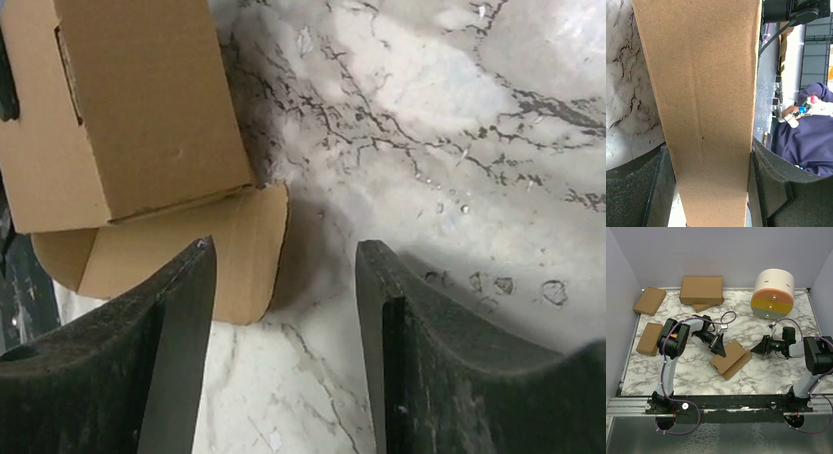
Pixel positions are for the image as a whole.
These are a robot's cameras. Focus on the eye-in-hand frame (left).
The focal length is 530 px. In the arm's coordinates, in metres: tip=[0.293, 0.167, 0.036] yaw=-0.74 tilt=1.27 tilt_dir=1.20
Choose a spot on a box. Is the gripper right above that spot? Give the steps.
Box: pixel (118, 73)
Going straight down, the gripper lands at: (347, 252)
Offset right in the picture ≈ -0.036 m
Offset up in the picture ≈ 0.054 m
Picture right, in the arm's axes = (cos(yaw), sin(yaw)) = (cos(-0.74), sin(-0.74)) = (0.738, -0.674)
Picture up, in the arm's axes = (-sin(yaw), cos(yaw)) = (0.674, 0.738)
Move = offset right * picture right + offset up * picture up = -0.036 * (0.738, -0.674) + 0.054 * (0.674, 0.738) = (0.010, 0.064) m
Target = tip + move = (0.293, 0.167) + (0.010, 0.064) = (0.303, 0.231) m
Distance to move = sqrt(0.010^2 + 0.064^2) = 0.065 m
Lined up (within 0.02 m)? 0.065 >= 0.02, so no
